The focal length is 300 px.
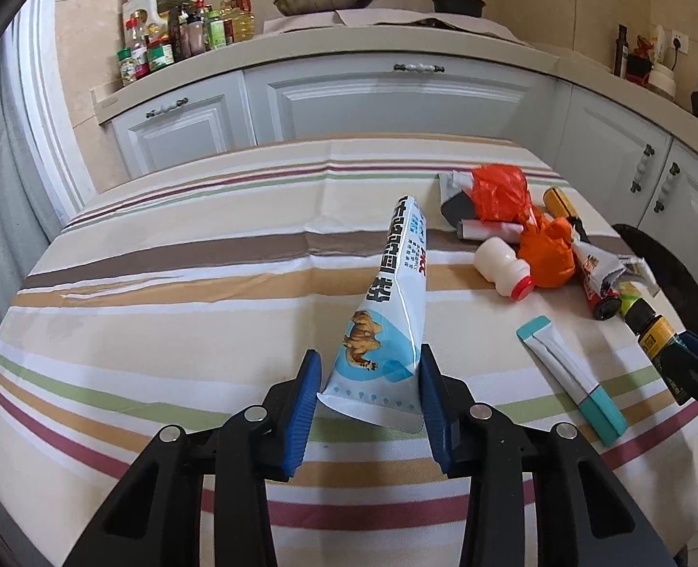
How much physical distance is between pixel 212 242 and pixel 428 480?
22.6 cm

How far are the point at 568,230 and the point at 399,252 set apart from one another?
0.429ft

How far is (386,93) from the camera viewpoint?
0.579 metres

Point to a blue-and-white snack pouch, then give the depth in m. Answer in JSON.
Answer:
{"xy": [391, 307], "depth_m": 0.113}

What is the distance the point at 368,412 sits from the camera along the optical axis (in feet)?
0.345

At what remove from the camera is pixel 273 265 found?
0.200 metres

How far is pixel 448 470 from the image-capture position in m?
0.063

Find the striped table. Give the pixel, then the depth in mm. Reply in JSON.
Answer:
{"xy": [170, 298], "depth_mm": 186}

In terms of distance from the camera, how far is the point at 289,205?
256mm

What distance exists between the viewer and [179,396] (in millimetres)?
134

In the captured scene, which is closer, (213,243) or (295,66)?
(213,243)

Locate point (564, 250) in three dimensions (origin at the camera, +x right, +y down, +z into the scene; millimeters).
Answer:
(133, -21, 147)

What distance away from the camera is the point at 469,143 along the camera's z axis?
0.358 m

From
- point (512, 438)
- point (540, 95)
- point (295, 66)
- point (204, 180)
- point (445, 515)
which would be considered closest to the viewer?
point (512, 438)

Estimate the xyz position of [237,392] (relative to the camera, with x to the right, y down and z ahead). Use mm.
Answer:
(-57, 55, 137)

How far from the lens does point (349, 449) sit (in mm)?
115

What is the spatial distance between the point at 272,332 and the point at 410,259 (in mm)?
88

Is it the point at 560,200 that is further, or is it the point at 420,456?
the point at 560,200

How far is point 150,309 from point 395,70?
66.0 cm
